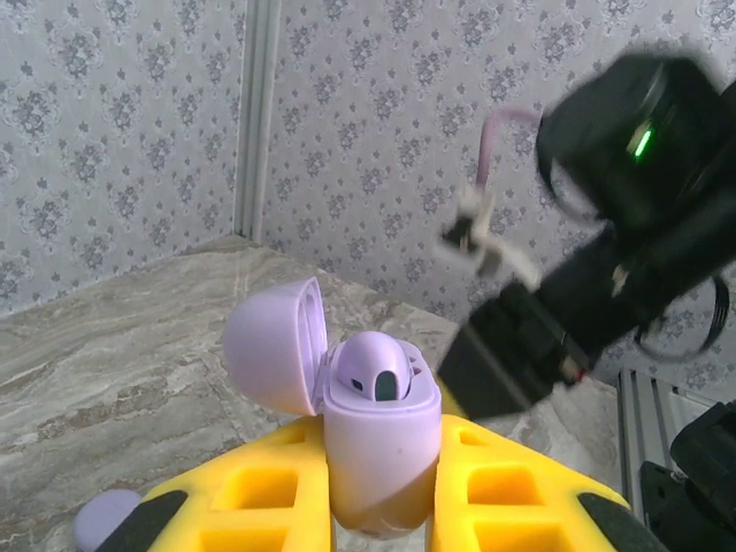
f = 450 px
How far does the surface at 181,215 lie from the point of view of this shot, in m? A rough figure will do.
0.77
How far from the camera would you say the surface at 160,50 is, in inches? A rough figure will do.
25
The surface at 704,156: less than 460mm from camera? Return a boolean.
True
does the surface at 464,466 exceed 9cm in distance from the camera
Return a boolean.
False
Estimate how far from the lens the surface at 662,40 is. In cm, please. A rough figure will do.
56
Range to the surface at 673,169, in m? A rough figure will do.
0.21
